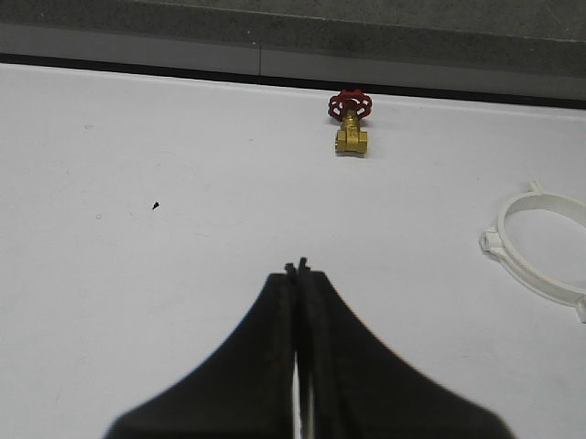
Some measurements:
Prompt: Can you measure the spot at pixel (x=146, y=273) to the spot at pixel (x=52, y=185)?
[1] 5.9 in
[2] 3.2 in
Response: 1

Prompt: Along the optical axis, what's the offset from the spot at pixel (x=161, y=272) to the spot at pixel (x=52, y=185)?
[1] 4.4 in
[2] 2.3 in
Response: 2

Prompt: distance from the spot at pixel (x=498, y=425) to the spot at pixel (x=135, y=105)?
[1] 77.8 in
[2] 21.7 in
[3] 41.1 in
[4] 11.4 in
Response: 2

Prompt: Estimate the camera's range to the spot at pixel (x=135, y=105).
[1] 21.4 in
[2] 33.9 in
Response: 1

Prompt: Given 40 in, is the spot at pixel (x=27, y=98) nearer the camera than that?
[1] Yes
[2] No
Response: 1

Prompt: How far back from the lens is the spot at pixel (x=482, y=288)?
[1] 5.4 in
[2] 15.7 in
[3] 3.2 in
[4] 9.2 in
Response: 2

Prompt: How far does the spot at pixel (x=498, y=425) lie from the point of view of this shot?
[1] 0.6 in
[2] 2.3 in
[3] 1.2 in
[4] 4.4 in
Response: 2

